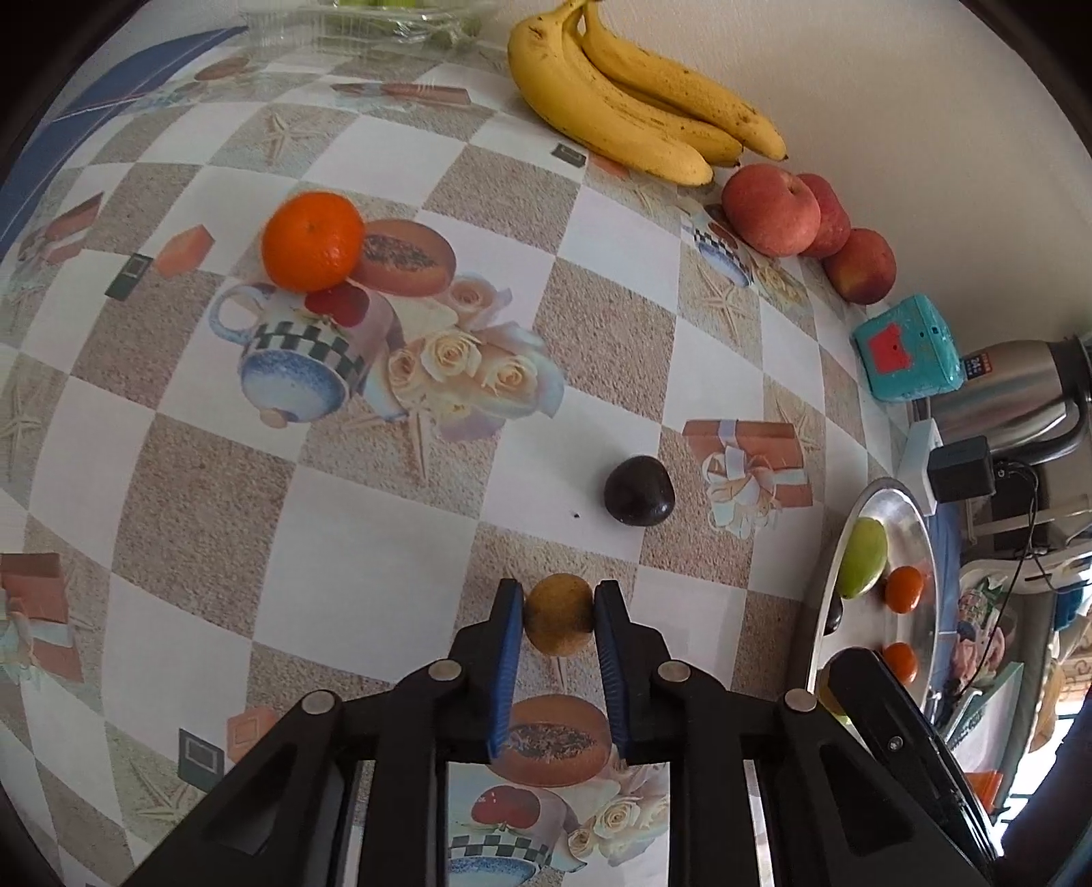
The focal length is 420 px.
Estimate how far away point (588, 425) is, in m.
0.162
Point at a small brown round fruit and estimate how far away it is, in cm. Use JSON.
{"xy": [558, 615], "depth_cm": 12.0}
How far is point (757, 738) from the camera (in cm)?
6.2
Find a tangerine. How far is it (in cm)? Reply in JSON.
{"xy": [312, 241], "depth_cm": 10.4}
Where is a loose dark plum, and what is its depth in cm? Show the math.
Position in the image: (640, 492)
Edge pixels: (602, 491), (674, 491)
Size in the image = 674 − 602 = 72 px
True size ≈ 2.7 cm
Depth = focal length × true size / size in the image = 420 × 2.7 / 72 = 15.8 cm
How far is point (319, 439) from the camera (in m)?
0.123
